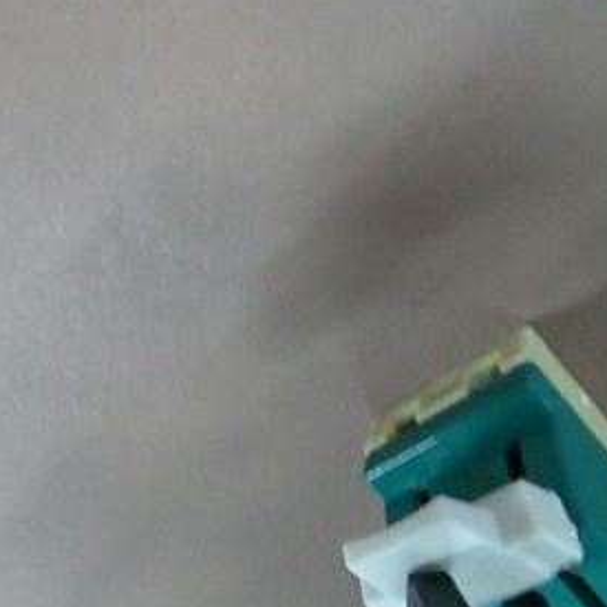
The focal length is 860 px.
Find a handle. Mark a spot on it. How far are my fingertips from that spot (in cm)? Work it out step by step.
Where the fingertips would meet: pixel (156, 588), depth ≈ 16.4 cm
Handle: pixel (466, 552), depth ≈ 14.9 cm
Ahead = object depth - fingertip depth = 14.9 - 16.4 = -1.5 cm
Right of the fingertips ≈ 5.5 cm
Down from the fingertips ≈ -1.1 cm
Straight-line distance = sqrt(ahead^2 + right^2 + down^2) = sqrt((-1.5)^2 + 5.5^2 + (-1.1)^2) = 5.8 cm
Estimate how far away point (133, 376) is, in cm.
22.5
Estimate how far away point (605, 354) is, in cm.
18.3
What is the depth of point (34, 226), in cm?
21.7
